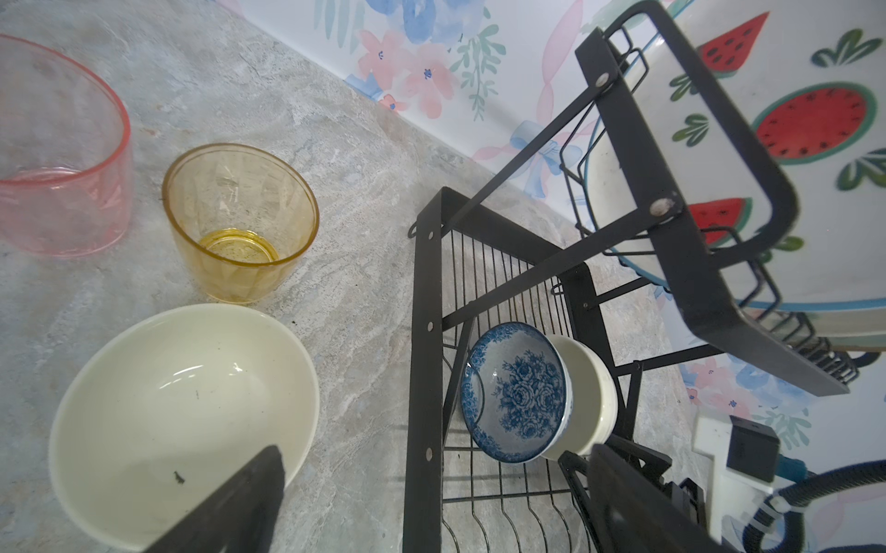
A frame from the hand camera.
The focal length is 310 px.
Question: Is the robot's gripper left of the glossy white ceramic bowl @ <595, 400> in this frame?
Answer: yes

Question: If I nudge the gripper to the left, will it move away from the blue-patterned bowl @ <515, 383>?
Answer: yes

